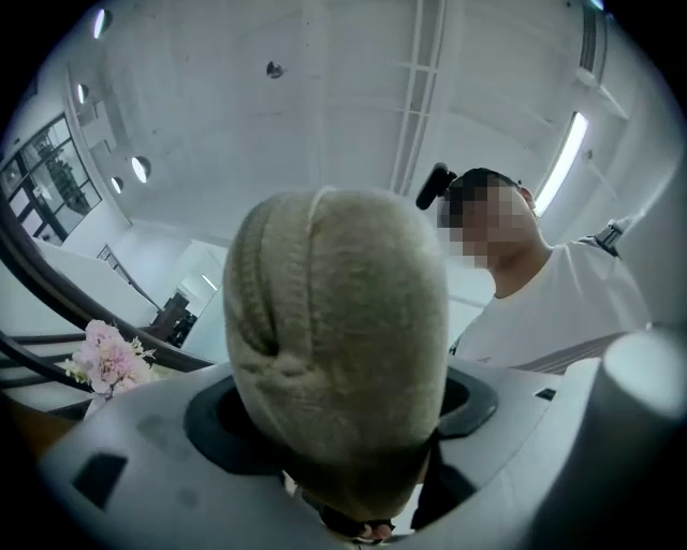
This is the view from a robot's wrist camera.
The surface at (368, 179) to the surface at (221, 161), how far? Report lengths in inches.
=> 109.8 in
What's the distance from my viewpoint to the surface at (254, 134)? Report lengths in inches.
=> 72.9 in
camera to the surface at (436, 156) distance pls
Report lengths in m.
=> 1.571 m
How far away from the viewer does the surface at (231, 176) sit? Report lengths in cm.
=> 250.9 cm
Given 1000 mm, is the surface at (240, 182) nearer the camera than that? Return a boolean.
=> false
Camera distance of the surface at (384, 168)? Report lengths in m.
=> 1.979 m
